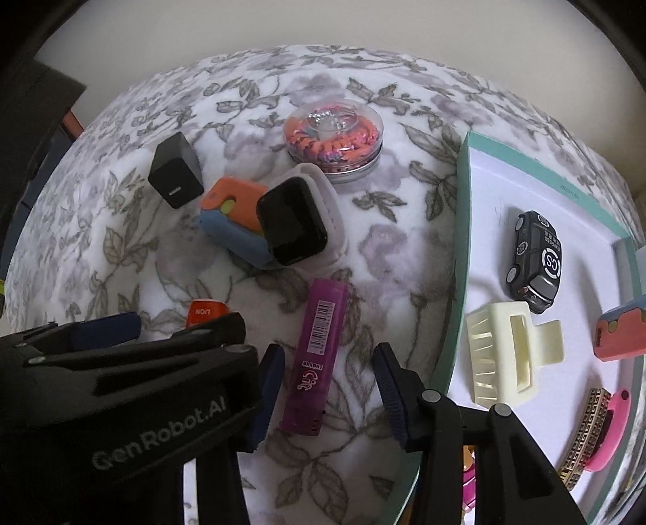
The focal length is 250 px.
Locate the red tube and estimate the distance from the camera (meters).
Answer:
[203, 313], 0.118 meters

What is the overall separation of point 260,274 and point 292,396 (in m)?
0.07

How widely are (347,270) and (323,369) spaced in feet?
0.18

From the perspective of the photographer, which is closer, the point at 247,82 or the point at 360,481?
the point at 360,481

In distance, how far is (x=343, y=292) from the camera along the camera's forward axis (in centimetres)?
12.8

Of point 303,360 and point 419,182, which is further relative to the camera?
point 419,182

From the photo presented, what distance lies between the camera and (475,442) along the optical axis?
0.05m

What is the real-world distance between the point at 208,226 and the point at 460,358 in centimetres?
16.5

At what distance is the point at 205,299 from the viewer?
134 millimetres

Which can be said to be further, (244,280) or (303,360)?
(244,280)

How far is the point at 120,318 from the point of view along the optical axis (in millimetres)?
118

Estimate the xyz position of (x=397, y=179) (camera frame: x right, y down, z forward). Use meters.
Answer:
(0.049, -0.074, 0.158)

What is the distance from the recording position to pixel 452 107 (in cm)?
18.7

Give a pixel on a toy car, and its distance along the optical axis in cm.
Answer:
(537, 263), 10.3 cm

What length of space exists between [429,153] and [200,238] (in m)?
0.18

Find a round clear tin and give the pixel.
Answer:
(332, 137)

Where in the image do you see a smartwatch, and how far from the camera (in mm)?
[296, 222], 106 mm

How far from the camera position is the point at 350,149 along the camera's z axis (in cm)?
14.3

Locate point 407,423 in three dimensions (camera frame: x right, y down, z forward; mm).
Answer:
(23, 40, 61)

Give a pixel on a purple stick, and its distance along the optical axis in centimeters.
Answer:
(318,355), 11.6 centimeters

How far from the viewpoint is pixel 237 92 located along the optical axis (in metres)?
0.22

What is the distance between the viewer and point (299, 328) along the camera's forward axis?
0.13m

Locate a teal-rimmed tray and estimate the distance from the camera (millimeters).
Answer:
[460, 242], 123 millimeters
